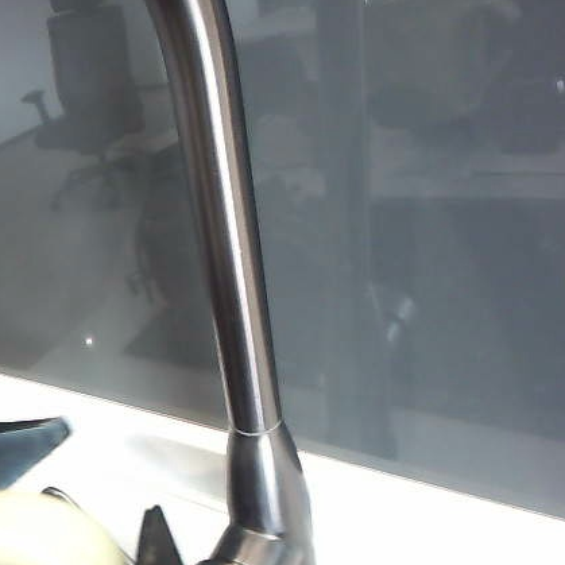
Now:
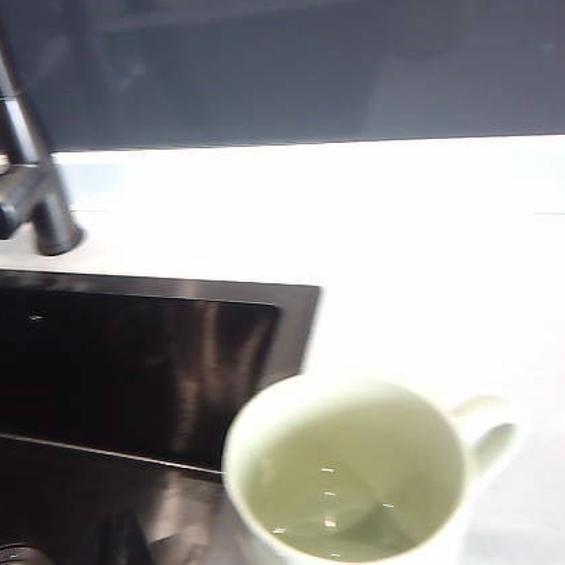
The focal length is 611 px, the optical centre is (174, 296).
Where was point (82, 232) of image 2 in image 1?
out of view
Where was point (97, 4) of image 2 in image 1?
[431, 280]
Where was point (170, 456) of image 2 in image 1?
out of view
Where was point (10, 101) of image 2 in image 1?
[259, 438]
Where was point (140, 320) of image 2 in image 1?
out of view
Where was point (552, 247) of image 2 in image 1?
out of view
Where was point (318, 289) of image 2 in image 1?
out of view
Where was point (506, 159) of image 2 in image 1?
out of view
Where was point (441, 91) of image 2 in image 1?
out of view
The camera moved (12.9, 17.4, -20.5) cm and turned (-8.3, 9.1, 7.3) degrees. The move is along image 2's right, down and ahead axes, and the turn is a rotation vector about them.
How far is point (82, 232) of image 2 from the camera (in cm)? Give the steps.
In image 1: out of view, so can't triangulate
Depth ~ 57.8 cm
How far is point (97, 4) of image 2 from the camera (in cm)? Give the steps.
In image 1: (431, 280)
Lens distortion: small
Without the rotation = (431, 280) rotated by (8.3, -9.1, -7.3) degrees = (317, 168)
Disparity in x = 317 - 97 = 220 px
Pixels from centre = 317 - 174 = 143 px
Depth = (focal length * move right - pixels from centre * move ahead) / disparity = (611 * 12.9 - 143 * (-20.5)) / 220 = (7881.9 - (-2931.5)) / 220 = 10813.4 / 220 = 49.2 cm
